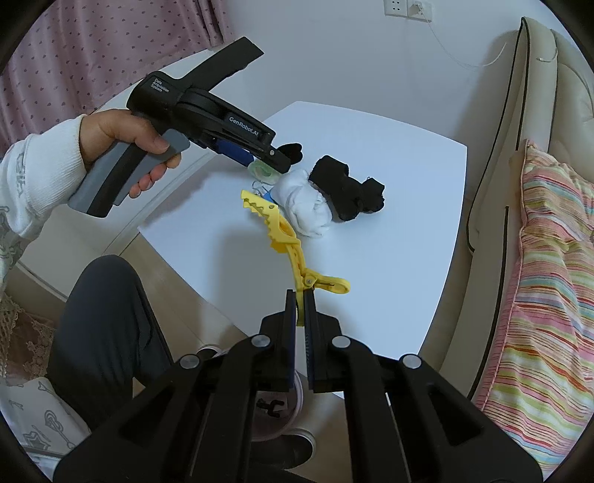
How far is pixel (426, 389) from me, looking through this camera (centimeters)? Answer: 5.1
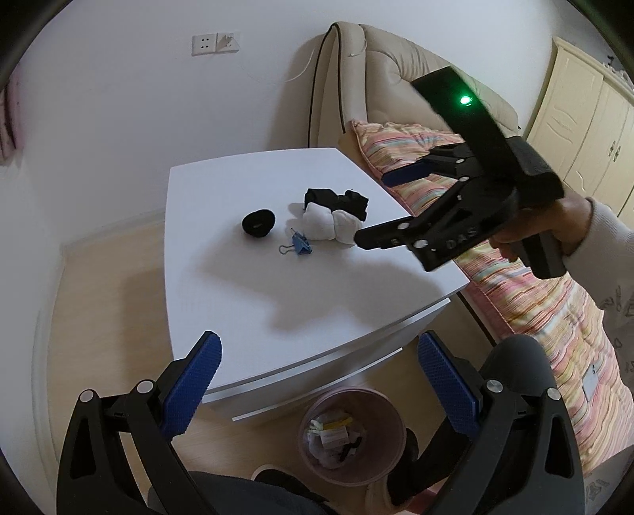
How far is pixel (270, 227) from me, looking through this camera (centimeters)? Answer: 27.0
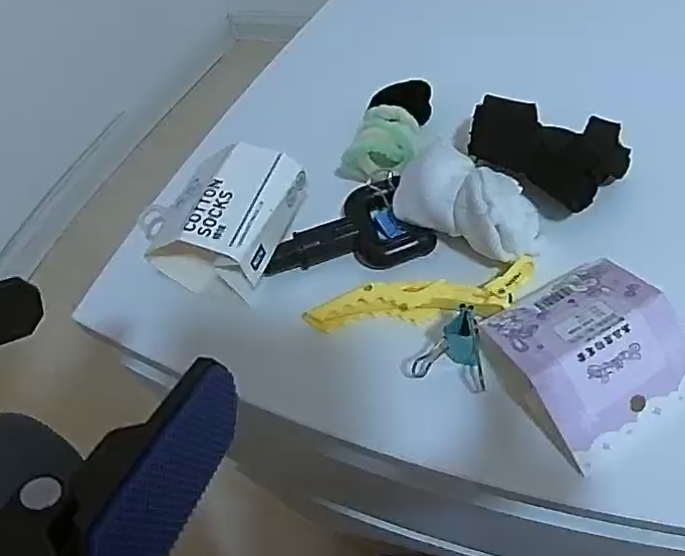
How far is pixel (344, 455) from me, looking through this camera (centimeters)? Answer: 28.1
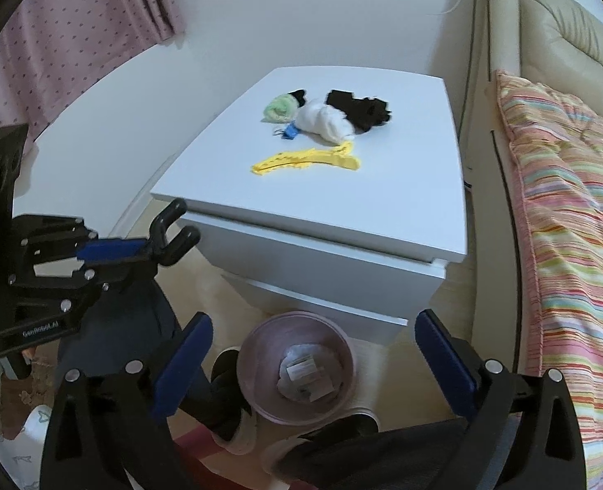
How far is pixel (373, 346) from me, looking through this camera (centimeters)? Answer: 57.4
